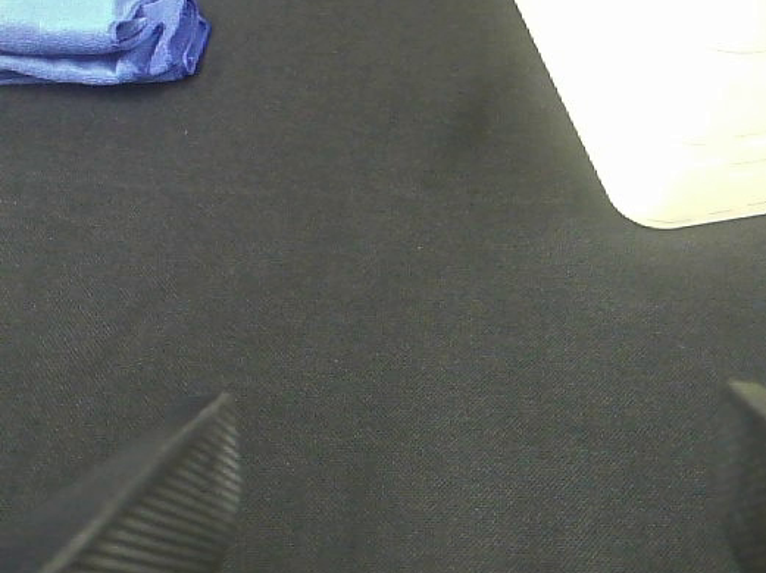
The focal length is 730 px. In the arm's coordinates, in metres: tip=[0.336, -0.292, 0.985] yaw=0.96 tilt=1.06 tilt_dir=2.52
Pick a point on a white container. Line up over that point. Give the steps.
White container: pixel (735, 63)
Where the gripper would land: below the image
Error right in the image ~ 0.125 m
Error up in the image ~ 0.223 m
Image right, in the arm's axes = (cos(yaw), sin(yaw)) = (cos(0.96), sin(0.96)) = (0.574, 0.819)
Image up, in the arm's axes = (-sin(yaw), cos(yaw)) = (-0.819, 0.574)
Move = error right * image right + error up * image up = 0.125 * (0.574, 0.819) + 0.223 * (-0.819, 0.574) = (-0.111, 0.230) m
Goal = tip + move = (0.336, -0.292) + (-0.111, 0.230) = (0.225, -0.062) m
Distance to move = sqrt((-0.111)**2 + 0.230**2) = 0.255 m
Lined up to begin with (within 0.02 m)? 0.255 >= 0.02, so no
